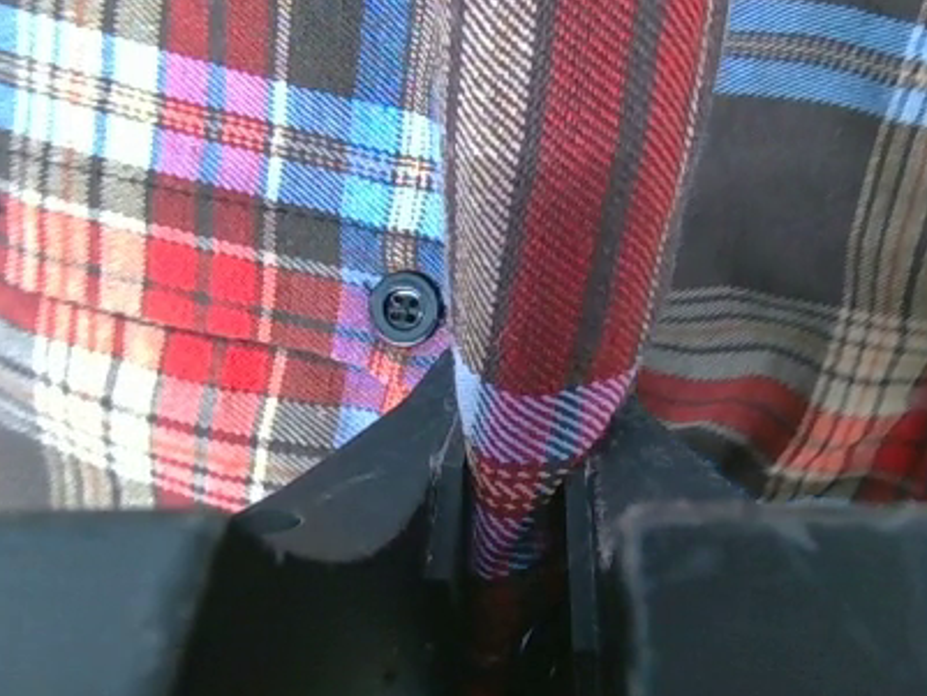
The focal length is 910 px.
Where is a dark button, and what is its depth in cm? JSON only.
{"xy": [408, 306], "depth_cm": 16.7}
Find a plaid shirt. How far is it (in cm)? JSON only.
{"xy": [588, 28], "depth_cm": 7.2}
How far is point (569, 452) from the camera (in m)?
0.09
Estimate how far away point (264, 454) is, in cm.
17.8
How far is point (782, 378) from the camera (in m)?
0.17
